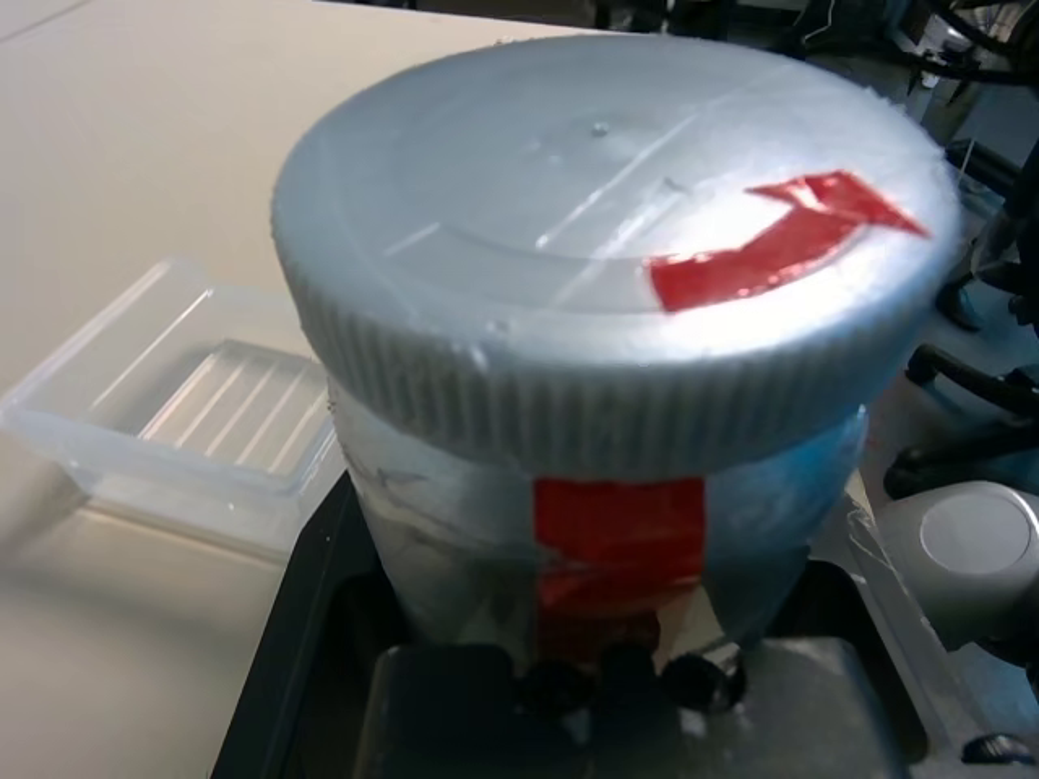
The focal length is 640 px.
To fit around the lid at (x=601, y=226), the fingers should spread 5.8 centimeters.
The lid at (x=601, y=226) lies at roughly 5.7 centimeters from the camera.
